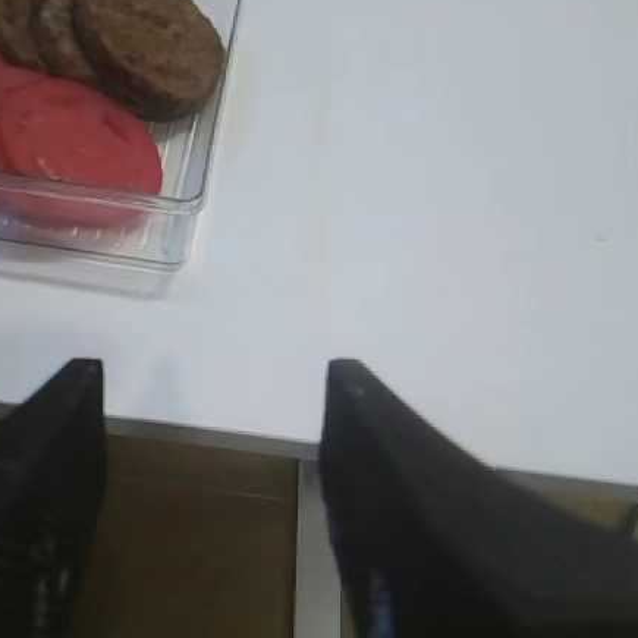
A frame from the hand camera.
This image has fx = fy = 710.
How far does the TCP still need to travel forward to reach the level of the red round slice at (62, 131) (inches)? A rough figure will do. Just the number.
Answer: 9
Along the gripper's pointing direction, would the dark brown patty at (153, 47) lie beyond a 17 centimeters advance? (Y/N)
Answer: Y.
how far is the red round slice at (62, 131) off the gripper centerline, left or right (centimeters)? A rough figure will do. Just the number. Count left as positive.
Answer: +7
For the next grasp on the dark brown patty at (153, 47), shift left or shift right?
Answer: left
